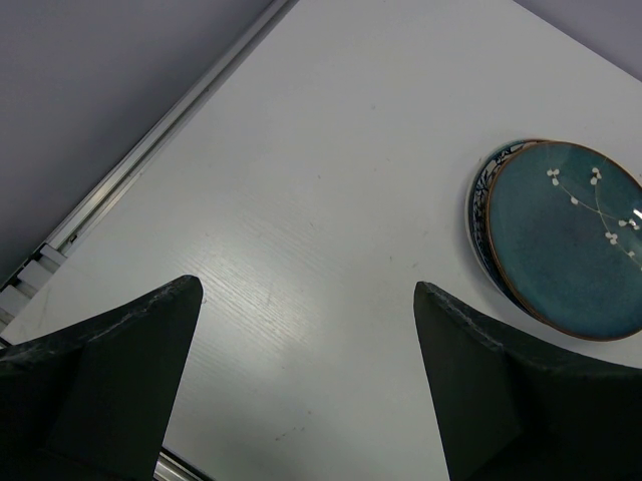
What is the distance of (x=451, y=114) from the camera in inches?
18.89

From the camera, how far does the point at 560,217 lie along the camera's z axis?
42.8 centimetres

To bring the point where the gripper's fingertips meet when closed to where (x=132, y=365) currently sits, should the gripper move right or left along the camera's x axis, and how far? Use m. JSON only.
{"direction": "left", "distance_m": 0.040}

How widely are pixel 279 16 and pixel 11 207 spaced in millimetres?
366

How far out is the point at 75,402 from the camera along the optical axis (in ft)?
0.240

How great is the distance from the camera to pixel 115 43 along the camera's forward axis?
345 mm

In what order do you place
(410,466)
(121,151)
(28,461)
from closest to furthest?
(28,461), (410,466), (121,151)

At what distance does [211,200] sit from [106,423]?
0.337 metres

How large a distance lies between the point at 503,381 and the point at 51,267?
1.393 feet

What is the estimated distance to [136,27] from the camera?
356 millimetres

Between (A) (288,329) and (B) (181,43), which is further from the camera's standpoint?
(B) (181,43)

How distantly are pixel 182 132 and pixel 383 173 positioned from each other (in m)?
0.224

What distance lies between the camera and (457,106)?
484 mm

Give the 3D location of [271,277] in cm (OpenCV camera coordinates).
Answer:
(-4.9, 3.3, 39.3)

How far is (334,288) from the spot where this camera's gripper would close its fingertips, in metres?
0.252

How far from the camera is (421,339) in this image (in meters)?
0.140

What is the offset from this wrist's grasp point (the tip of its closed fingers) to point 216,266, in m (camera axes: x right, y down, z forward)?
(-0.097, 0.005, 0.238)

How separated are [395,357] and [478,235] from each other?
0.486 ft

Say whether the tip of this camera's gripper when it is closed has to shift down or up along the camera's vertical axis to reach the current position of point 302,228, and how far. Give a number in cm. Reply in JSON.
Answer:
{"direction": "up", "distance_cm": 3.2}

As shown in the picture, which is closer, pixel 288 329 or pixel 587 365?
pixel 587 365

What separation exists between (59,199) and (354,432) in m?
0.366

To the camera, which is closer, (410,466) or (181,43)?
(410,466)

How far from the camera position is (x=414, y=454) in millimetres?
368

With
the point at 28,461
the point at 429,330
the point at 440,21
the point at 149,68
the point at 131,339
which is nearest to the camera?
the point at 28,461

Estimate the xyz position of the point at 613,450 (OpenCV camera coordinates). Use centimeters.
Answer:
(4.2, 2.9, 5.6)

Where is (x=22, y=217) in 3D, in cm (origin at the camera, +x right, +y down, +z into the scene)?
(-27.8, -2.4, 36.3)

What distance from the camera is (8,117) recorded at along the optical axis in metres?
0.301
